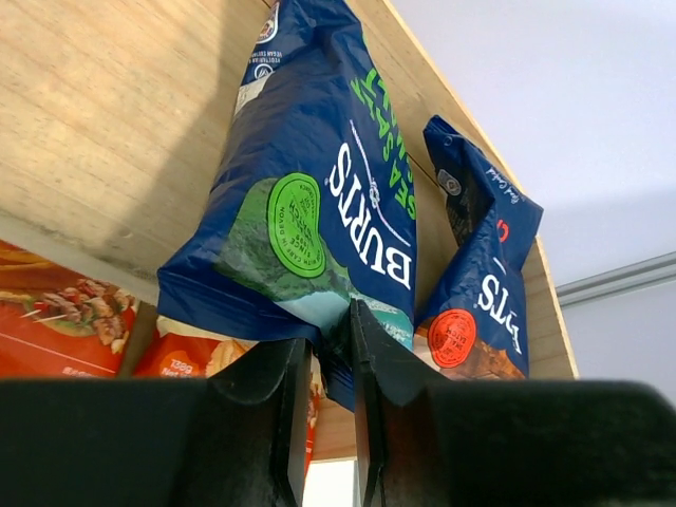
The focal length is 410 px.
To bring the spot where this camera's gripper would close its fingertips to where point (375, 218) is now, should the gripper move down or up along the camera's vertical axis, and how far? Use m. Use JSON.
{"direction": "up", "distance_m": 0.034}

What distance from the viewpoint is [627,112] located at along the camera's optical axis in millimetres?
422

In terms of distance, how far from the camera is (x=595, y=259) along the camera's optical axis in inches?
25.17

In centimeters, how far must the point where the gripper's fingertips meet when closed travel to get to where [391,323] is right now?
2.1

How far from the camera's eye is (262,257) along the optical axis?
105 millimetres

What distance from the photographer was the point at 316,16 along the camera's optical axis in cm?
16.7

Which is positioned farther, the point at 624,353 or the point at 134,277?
the point at 624,353

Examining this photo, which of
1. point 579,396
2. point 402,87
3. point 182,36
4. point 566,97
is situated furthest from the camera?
point 566,97

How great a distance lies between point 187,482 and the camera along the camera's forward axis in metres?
0.031

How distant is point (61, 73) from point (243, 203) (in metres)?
0.079

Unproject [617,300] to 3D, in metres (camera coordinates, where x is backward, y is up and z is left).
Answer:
(-0.652, -0.069, -0.444)

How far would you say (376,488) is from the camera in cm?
7.1

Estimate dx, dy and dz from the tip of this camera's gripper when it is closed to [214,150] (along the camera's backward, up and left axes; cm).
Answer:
(-1.7, 6.2, 4.8)

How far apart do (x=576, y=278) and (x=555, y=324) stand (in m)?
0.477

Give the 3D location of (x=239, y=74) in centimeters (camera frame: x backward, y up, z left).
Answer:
(-19.5, 8.7, 4.8)

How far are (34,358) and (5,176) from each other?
0.574 ft

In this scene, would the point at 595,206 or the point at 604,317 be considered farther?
the point at 604,317

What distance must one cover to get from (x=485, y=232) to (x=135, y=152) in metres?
0.168

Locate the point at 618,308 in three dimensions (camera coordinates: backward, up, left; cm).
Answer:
(-64.5, -8.2, -44.1)

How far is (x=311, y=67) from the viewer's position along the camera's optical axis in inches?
5.91

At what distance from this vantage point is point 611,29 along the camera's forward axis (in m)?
0.355

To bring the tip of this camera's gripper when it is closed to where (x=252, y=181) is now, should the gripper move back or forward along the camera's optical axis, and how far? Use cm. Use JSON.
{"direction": "back", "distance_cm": 3.9}

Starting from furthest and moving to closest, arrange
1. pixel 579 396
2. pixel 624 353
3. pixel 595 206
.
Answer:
1. pixel 624 353
2. pixel 595 206
3. pixel 579 396

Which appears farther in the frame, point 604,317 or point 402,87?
point 604,317

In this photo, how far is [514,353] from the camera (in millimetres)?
236

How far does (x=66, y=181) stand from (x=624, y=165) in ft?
1.829

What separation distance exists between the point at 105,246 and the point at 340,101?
9.0 cm
